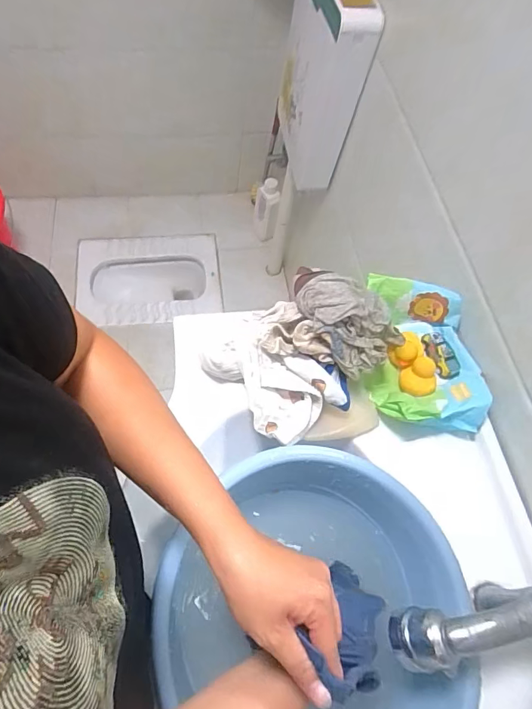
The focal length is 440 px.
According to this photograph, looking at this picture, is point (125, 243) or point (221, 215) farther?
point (221, 215)

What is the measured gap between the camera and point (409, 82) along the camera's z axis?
95.3 cm

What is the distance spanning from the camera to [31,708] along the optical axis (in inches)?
6.98

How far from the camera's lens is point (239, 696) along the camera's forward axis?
32.6cm

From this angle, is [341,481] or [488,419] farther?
[488,419]

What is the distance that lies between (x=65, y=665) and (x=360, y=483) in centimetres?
40.3

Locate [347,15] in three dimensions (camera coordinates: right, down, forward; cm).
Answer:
(15.9, -68.3, 89.8)

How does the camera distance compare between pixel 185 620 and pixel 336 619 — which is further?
pixel 185 620

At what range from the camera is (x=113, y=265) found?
1.795 metres

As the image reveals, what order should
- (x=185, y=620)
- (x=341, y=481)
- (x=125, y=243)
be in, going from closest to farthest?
(x=185, y=620) < (x=341, y=481) < (x=125, y=243)

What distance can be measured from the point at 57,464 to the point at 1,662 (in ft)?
0.286

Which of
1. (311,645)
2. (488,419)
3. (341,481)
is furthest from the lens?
(488,419)

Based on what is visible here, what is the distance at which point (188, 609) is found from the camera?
49.3 centimetres

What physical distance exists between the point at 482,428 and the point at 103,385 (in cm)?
51.7

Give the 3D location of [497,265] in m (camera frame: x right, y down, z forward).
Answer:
(0.307, -0.121, 0.630)

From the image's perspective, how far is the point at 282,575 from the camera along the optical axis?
0.314 m

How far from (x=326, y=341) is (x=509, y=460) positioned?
286 mm

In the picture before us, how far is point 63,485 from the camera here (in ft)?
0.740

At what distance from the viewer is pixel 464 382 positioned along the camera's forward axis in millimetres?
650

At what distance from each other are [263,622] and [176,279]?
163.2 centimetres

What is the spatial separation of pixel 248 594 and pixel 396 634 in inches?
9.04

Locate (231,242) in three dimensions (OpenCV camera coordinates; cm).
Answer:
(-15.9, -49.3, 191.1)

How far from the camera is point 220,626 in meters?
0.489
